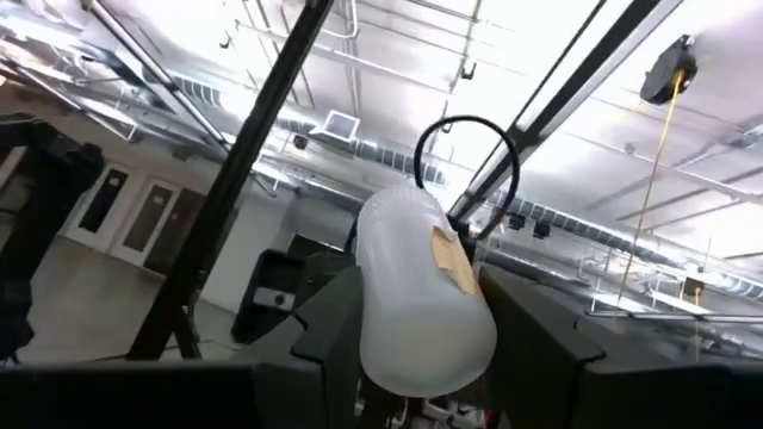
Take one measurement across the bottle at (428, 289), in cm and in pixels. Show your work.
Physical size: about 2.6 cm
Edges: (364, 292), (478, 288)
Size in the image = sqrt((478 - 364)^2 + (292 - 288)^2) = 114 px
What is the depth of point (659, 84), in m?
2.000
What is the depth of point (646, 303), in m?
4.009
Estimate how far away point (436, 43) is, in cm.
242.7
